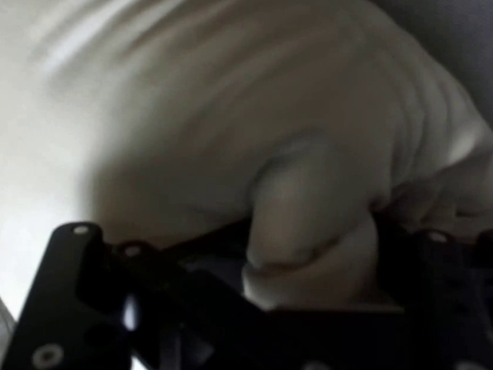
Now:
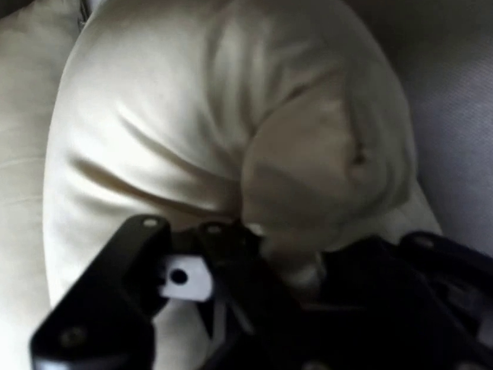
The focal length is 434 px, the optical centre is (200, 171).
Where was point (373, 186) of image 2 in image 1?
moved
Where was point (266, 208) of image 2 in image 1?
moved
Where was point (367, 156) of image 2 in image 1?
moved
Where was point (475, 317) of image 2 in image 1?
on the gripper
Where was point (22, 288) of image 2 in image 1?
out of view
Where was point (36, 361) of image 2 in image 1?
on the gripper
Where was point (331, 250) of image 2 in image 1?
on the gripper
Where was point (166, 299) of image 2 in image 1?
on the gripper
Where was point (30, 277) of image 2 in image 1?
out of view
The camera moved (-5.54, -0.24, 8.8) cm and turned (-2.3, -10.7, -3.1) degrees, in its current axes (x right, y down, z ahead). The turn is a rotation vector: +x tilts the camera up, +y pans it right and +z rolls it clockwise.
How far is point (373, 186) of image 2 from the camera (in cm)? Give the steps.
In image 1: it moved, so can't triangulate
Depth ≈ 11.3 cm
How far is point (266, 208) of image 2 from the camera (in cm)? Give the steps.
In image 1: it moved, so can't triangulate
Depth ≈ 12.1 cm
